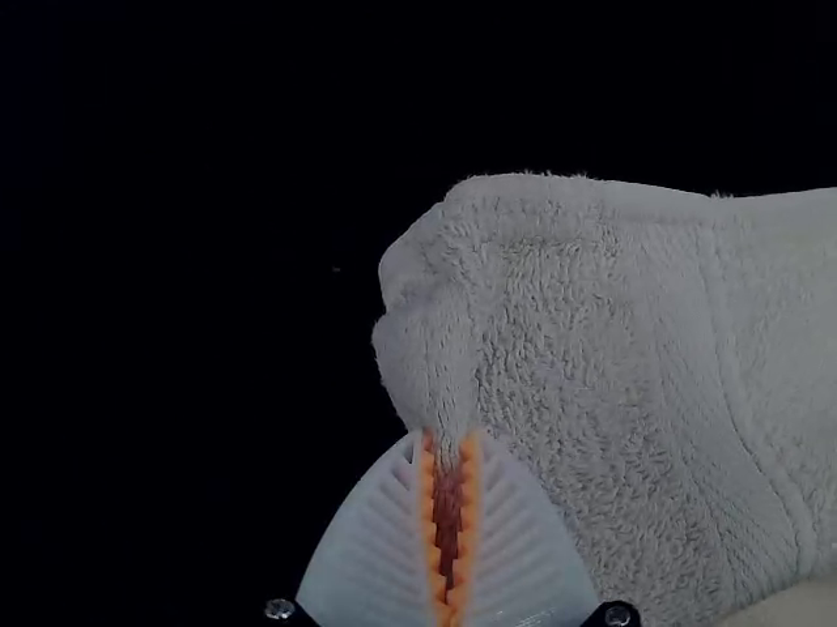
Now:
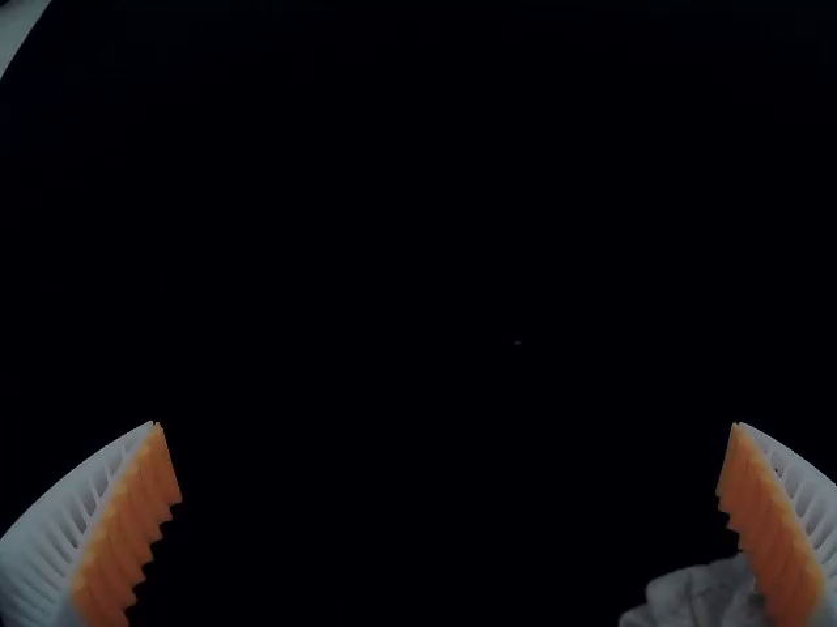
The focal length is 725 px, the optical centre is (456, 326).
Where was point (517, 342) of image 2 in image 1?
[337, 271]
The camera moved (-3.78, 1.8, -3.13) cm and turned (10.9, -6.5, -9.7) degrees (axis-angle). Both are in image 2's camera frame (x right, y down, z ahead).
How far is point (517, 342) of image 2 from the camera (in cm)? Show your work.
Same point in image 1: (337, 271)
Lens distortion: small
Corrected for the turn = (337, 271) rotated by (-10.9, 6.5, 9.7) degrees = (419, 397)
Disparity in x = 419 - 517 = -98 px
Pixels from centre = 419 - 456 = -37 px
Depth = (focal length * move right - pixels from centre * move ahead) / disparity = (725 * (-3.78) - (-37) * (-3.13)) / (-98) = (-2740.5 - 115.81) / (-98) = -2856.31 / (-98) = 29.1 cm
